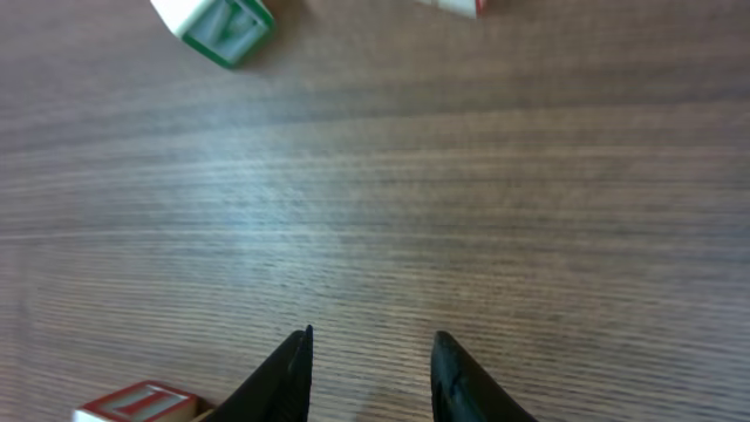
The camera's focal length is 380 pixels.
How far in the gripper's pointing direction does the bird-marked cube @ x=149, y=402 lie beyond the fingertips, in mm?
Close to 29 mm.
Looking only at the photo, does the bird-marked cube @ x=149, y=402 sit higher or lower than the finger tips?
In the photo, the bird-marked cube @ x=149, y=402 appears lower than the finger tips.
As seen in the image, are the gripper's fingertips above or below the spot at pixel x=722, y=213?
The gripper's fingertips appear below the spot at pixel x=722, y=213 in the image.
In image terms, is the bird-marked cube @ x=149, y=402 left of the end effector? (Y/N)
Y.
